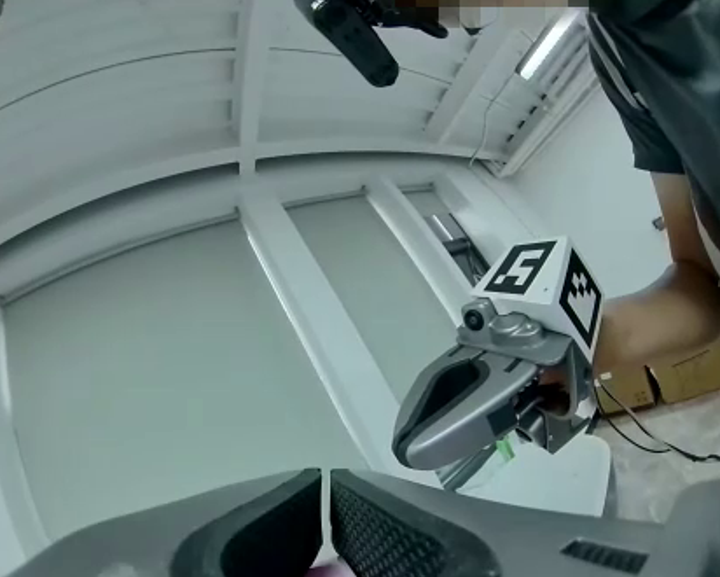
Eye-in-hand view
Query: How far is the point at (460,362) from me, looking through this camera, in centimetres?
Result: 20.0 centimetres
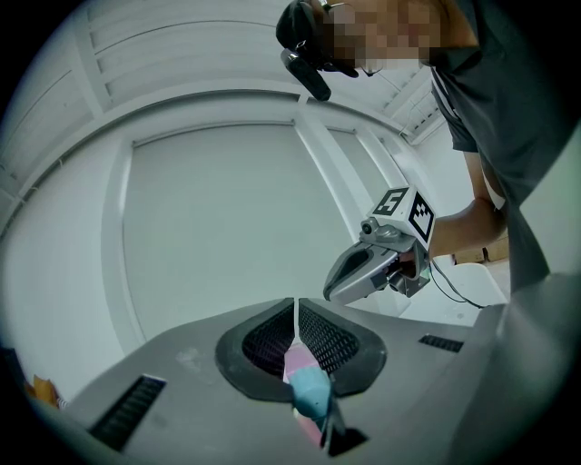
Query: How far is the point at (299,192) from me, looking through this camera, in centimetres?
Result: 96.2 centimetres
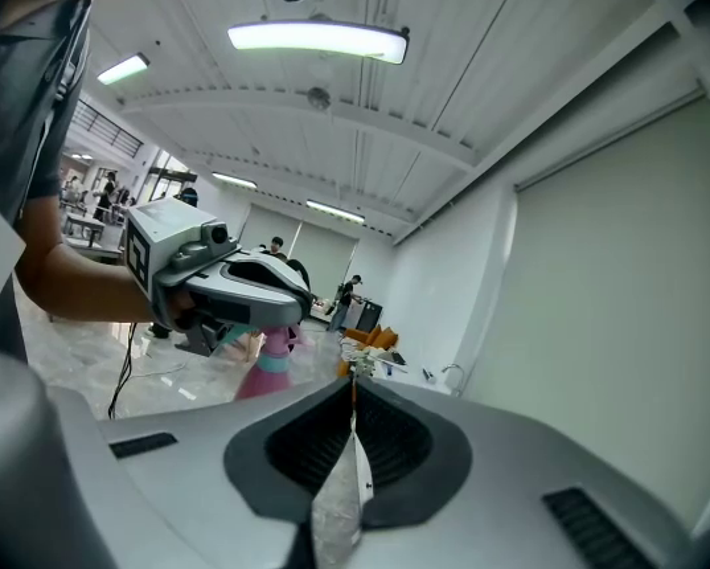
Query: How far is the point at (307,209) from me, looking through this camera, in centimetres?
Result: 459.8 centimetres
